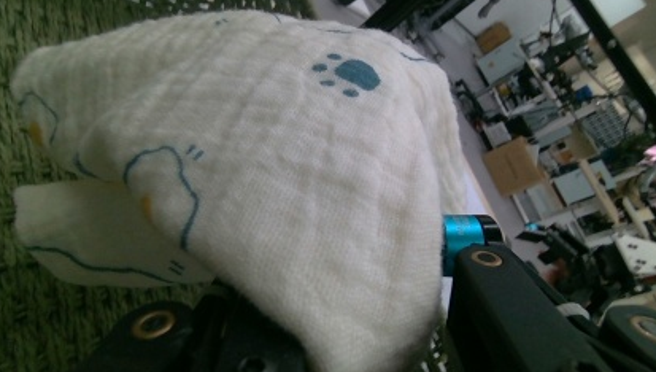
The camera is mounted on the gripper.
**Of the basket weave seen at x=32, y=329 and the spot at pixel x=467, y=100, which one is farther from the camera?**
the spot at pixel x=467, y=100

**What's the range from the camera to the spot at pixel x=54, y=288?**
~161 mm

**What's the camera's distance to the spot at pixel x=434, y=16?**
~3685 mm

**Depth of the spot at pixel x=40, y=312 from the viewer?**
~154 mm

